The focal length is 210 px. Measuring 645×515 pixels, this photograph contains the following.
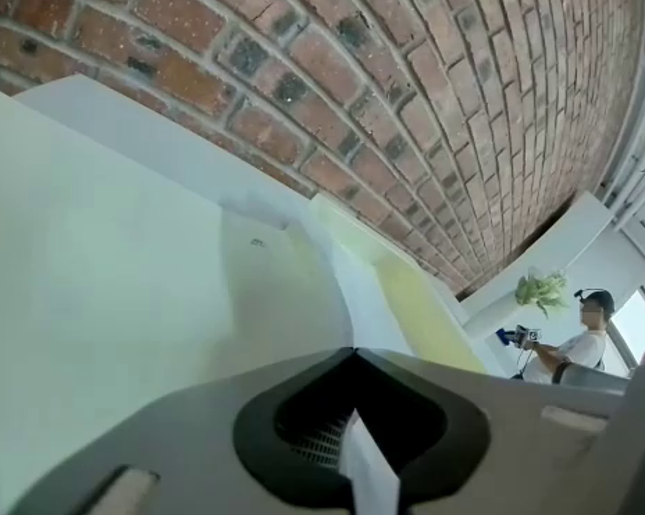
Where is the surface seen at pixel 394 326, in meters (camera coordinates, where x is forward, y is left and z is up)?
(0.241, -0.086, -0.087)

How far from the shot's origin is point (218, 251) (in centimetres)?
15.1

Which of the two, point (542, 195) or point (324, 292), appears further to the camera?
point (542, 195)

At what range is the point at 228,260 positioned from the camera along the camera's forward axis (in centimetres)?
15.2

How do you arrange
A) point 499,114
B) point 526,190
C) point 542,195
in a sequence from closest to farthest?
point 499,114 < point 526,190 < point 542,195

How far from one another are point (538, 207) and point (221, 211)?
4.344 ft

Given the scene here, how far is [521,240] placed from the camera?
1006 millimetres

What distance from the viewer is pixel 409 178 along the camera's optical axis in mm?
386

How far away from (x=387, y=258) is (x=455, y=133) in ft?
0.998

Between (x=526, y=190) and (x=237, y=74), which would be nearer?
(x=237, y=74)

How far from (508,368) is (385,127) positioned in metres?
1.530

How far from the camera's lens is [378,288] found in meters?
0.277

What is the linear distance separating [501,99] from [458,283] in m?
1.064

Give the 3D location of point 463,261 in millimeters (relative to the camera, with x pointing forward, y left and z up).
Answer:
(847, -658, -24)

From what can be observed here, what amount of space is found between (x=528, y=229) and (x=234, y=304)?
153.1 centimetres

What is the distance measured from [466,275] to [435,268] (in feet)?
1.454

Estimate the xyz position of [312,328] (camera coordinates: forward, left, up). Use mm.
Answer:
(159, 9, -54)

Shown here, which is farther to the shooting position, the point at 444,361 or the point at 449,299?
the point at 449,299

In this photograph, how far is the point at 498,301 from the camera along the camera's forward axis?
1.503 ft

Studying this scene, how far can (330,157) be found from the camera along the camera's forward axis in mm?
312

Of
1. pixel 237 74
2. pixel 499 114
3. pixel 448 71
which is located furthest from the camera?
pixel 499 114

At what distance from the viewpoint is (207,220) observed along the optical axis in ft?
0.529

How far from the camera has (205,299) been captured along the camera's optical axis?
0.395 ft
